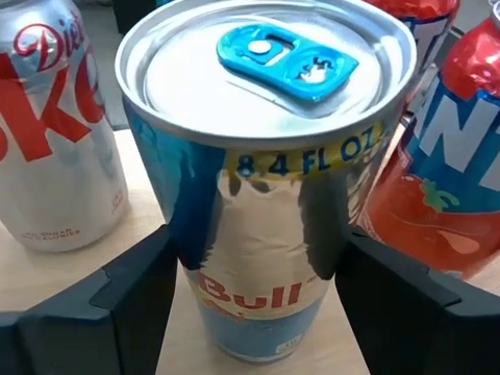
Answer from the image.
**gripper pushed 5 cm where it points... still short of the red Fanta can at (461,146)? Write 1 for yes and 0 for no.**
0

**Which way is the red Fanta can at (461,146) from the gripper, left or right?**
right

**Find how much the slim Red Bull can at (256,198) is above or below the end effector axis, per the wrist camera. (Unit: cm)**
up by 3.2

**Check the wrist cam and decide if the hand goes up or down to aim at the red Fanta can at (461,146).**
up

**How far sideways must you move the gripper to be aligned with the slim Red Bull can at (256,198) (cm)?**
left by 0.5

